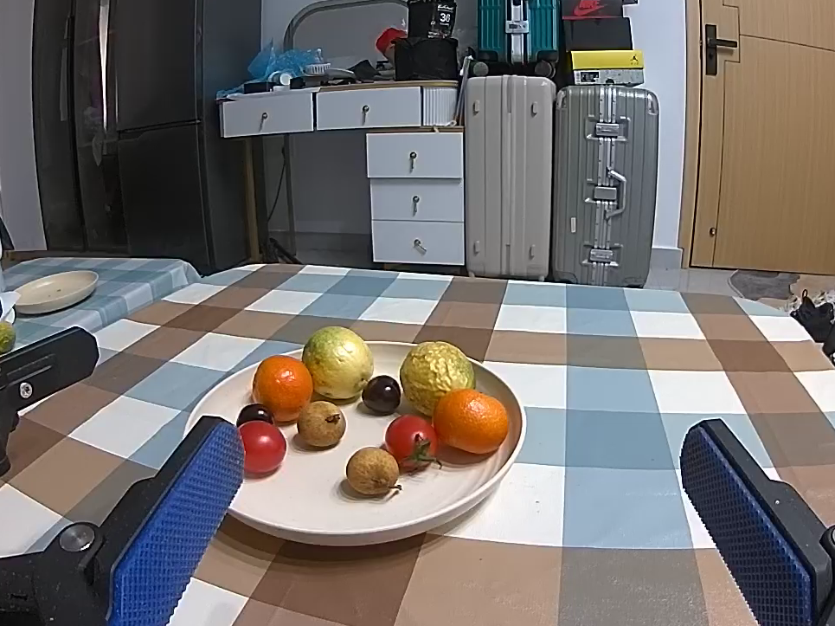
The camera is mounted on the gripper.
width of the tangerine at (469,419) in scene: 1.7 inches
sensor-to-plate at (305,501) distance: 9.9 inches
